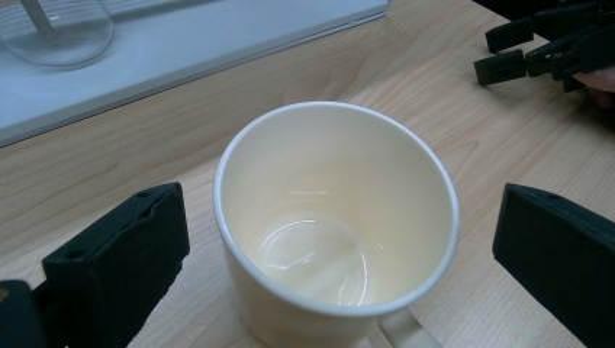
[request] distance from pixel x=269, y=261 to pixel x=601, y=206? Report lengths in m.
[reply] 0.245 metres
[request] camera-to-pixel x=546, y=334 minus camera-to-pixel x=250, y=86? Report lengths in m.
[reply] -0.095 metres
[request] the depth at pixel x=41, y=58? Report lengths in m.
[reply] 0.222 metres
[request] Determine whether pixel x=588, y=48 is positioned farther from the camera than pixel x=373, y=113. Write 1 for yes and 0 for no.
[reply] 1
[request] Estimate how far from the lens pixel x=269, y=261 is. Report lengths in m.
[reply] 0.178 metres
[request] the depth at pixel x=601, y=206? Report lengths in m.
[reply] 0.230 metres
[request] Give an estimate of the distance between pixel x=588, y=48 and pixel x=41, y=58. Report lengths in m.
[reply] 0.405 metres
